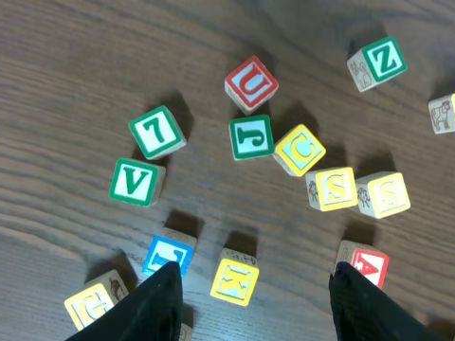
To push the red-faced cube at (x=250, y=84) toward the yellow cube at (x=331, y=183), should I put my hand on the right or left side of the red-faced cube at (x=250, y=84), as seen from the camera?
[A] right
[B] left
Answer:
[B] left
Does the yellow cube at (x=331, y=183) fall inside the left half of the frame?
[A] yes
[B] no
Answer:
[B] no
